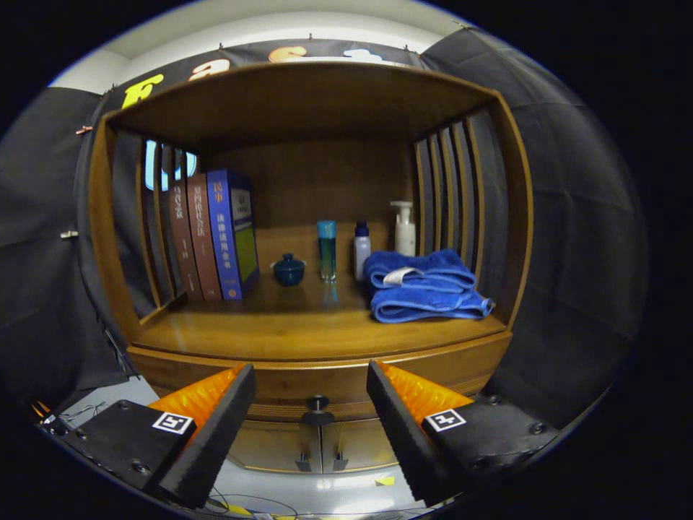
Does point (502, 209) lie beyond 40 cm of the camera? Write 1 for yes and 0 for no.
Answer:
1
